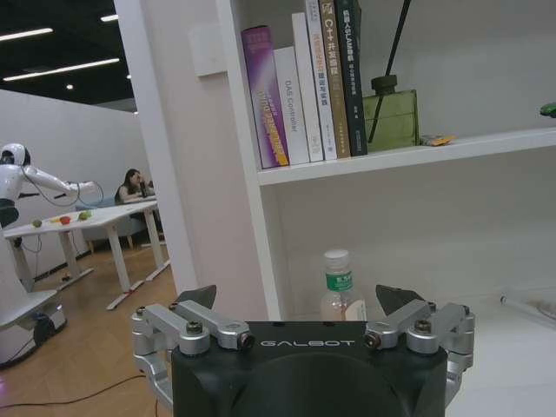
Input: So how far away from us is the point at x=377, y=24 in this picture (metres)? Number only.
Output: 0.64
Input: So how far away from us is the green-capped bottle @ x=338, y=286 in this picture (metres)? Number only.
Output: 0.53
Input: So how far away from us is the point at x=144, y=68 in this picture (metres)? Number only.
Output: 0.69
Input: So how far away from us is the point at x=77, y=390 in this picture (metres)? Number only.
Output: 1.86
